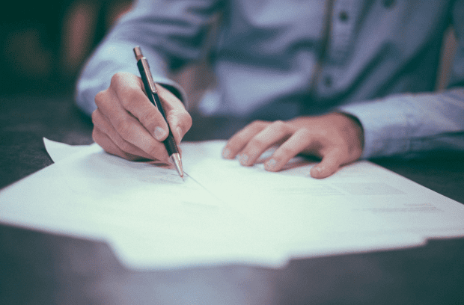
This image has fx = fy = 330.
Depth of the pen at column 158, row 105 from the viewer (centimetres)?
31.3 cm
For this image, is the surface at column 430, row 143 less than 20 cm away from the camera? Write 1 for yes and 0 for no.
0
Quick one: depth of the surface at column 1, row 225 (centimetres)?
19.9 cm
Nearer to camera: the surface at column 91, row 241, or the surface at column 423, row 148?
the surface at column 91, row 241
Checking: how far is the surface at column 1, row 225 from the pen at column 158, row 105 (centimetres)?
16.0 cm
